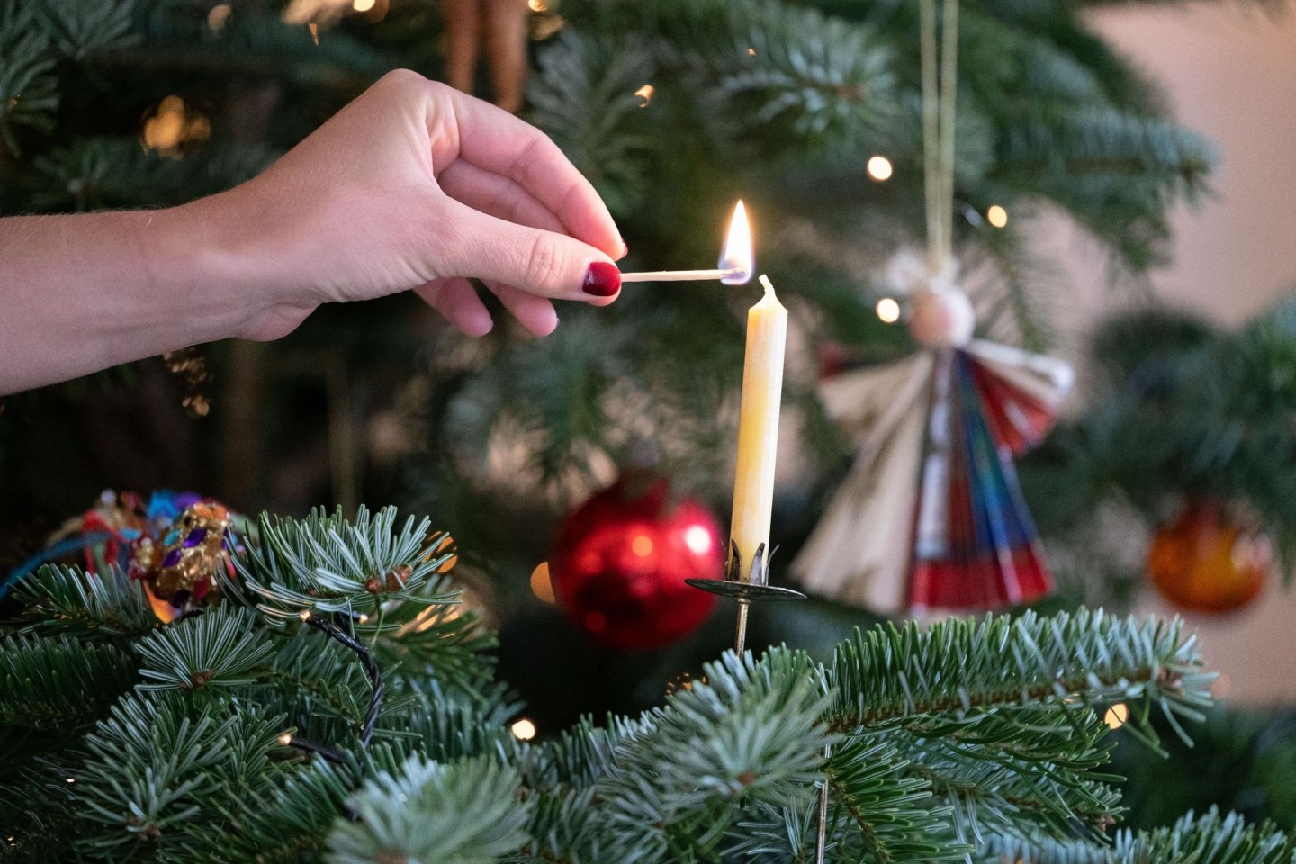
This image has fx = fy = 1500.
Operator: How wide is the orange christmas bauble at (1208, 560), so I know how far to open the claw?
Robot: 6.1 centimeters
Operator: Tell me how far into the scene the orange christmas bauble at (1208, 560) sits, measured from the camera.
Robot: 83.7 centimeters
